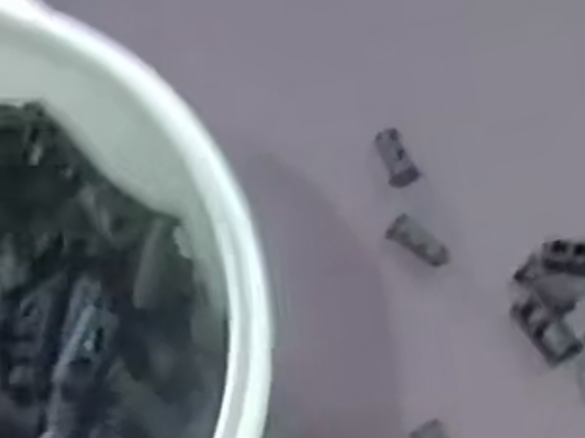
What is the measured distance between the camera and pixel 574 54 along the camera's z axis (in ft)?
1.114

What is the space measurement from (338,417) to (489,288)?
51 mm

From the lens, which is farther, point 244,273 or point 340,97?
point 340,97

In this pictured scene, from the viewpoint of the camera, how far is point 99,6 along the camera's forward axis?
354 millimetres

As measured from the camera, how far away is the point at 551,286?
0.312 metres

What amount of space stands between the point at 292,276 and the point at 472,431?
61 mm

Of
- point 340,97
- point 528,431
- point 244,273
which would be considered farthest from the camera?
point 340,97

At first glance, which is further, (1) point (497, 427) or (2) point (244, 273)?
(1) point (497, 427)

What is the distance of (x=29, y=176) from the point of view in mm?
294

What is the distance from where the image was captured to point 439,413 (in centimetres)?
30.7

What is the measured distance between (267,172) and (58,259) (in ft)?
0.242

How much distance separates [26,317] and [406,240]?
4.14 inches

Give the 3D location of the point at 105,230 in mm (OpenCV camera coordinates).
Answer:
(-44, 3, 293)

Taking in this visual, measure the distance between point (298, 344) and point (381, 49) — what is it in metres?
0.089

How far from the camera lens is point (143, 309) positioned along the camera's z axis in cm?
27.9

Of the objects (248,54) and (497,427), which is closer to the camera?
(497,427)

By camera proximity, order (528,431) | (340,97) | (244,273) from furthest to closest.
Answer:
(340,97) > (528,431) > (244,273)

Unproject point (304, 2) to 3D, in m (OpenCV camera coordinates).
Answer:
(0.004, -0.062, 0.353)

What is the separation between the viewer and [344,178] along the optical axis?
1.076 ft

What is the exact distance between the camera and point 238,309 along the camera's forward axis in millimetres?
239

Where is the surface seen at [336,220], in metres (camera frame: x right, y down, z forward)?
(0.012, 0.001, 0.324)

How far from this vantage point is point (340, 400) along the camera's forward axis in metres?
0.309
